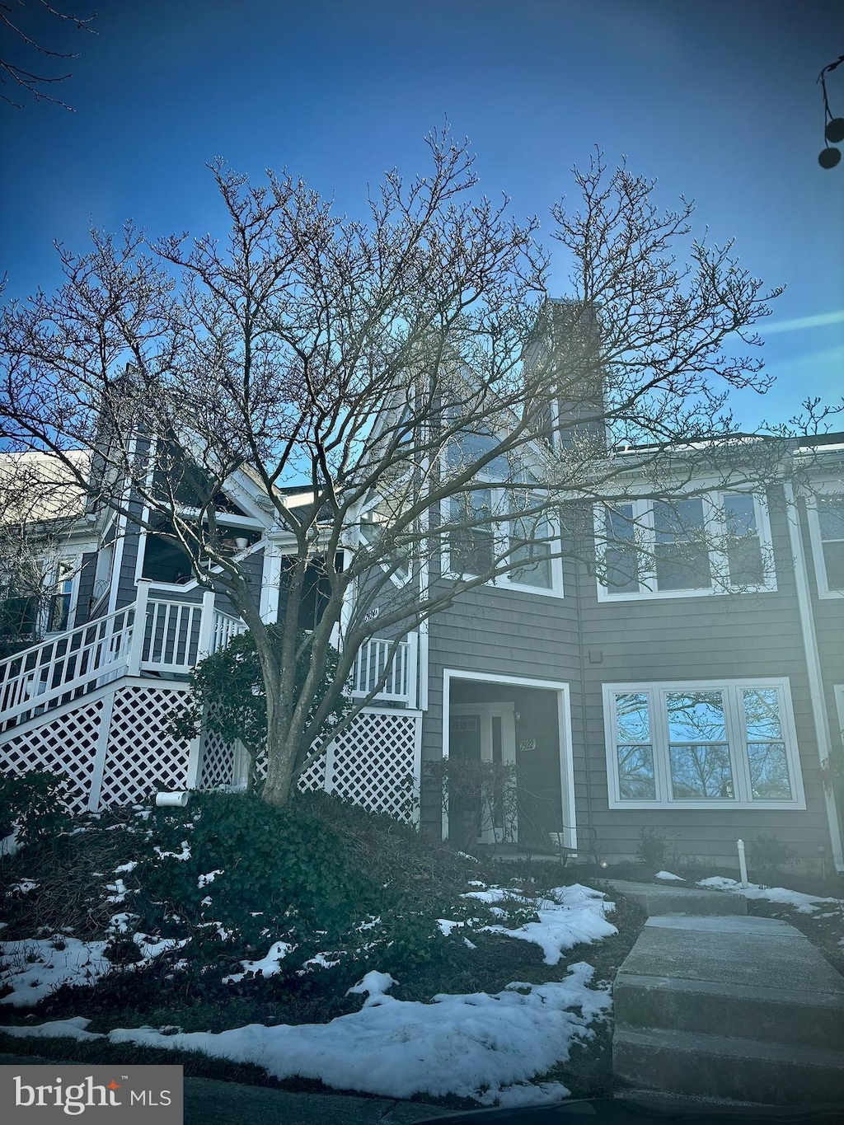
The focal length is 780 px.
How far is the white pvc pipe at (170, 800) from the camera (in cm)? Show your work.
Opposite edges: (154, 799), (188, 798)
True size ≈ 32.9 cm
Size in the image = √((188 - 154)² + (799 - 798)²) = 34 px
Distance from the camera = focal length × true size / size in the image = 780 × 32.9 / 34 = 754.8 cm
